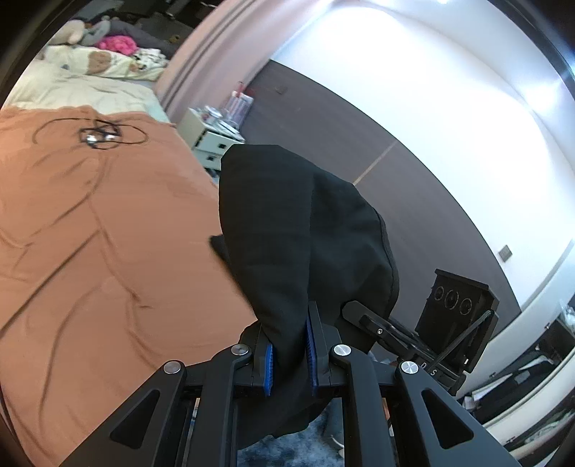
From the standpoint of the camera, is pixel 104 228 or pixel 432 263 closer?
pixel 104 228

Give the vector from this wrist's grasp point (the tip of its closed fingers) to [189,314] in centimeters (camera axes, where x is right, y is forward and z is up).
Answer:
(-17.4, 21.3, -8.1)

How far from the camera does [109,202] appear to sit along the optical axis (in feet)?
1.17

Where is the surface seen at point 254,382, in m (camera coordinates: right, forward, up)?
(-0.012, 0.064, -0.045)

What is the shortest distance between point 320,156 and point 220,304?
3.758 ft

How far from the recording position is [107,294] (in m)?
0.26

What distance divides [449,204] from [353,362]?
1255 mm

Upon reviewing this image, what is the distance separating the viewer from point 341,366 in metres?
0.07

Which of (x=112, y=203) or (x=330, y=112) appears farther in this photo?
(x=330, y=112)

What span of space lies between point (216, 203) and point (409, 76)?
141.4 centimetres

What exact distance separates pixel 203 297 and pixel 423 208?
1.13m

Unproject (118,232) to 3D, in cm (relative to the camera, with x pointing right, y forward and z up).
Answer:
(-34.2, 34.1, 3.1)

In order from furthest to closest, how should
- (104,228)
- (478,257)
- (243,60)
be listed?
(243,60) → (478,257) → (104,228)

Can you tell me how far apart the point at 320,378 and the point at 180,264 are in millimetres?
420

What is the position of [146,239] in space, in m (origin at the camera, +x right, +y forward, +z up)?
(-0.295, 0.388, 0.017)

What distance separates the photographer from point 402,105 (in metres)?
1.00

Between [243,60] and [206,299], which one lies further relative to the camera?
[243,60]

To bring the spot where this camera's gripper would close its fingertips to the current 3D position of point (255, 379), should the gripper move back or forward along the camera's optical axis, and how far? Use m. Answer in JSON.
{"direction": "back", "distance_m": 0.065}

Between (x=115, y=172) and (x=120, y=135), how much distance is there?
224mm

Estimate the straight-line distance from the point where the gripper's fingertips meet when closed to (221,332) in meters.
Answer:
0.28

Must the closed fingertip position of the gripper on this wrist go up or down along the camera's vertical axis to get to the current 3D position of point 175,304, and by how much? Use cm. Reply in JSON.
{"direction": "down", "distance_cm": 6.4}

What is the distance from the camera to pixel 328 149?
1245 millimetres

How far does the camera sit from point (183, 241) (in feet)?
1.51

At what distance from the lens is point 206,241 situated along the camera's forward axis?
513 millimetres

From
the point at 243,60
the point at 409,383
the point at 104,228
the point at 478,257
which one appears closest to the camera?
the point at 409,383

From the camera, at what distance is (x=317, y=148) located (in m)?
1.28

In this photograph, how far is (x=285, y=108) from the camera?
4.377 feet
